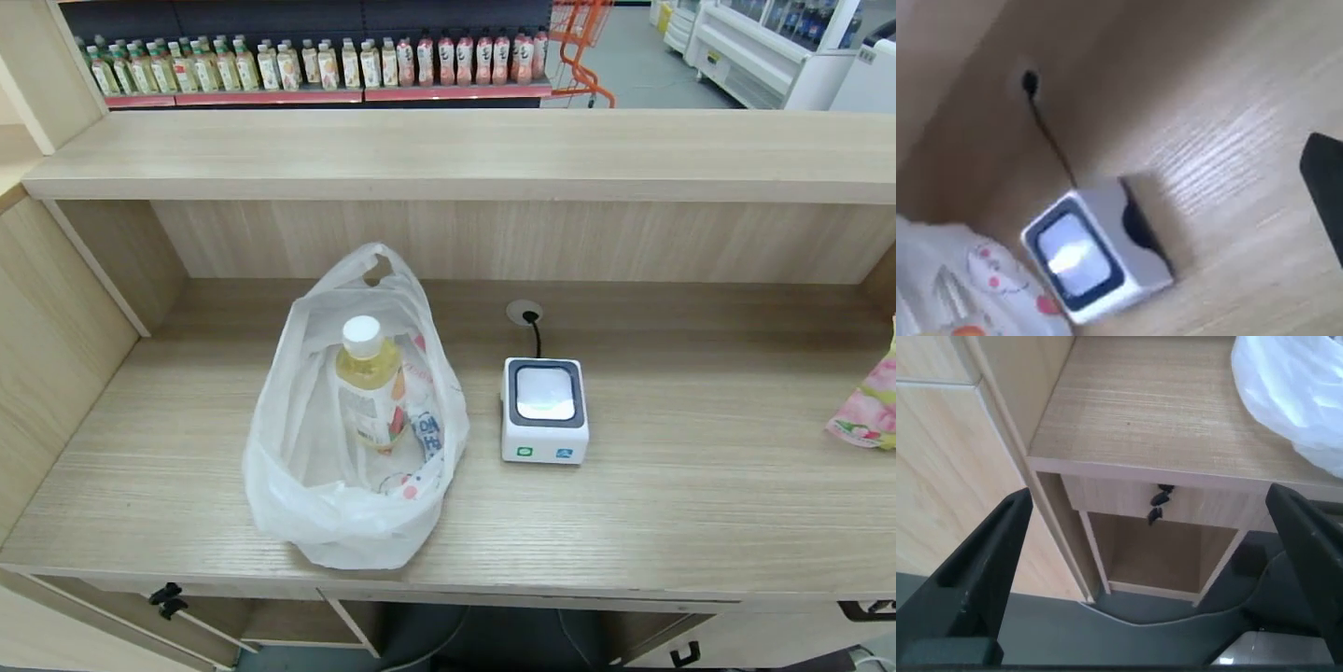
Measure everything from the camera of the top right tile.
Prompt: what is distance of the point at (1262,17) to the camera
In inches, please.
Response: 18.0 in

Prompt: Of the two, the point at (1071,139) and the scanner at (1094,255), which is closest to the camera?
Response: The scanner at (1094,255)

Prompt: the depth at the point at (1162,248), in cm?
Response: 52.7 cm

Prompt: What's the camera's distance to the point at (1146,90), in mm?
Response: 529 mm

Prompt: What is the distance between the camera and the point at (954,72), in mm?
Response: 633 mm

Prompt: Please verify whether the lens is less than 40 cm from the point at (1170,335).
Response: No

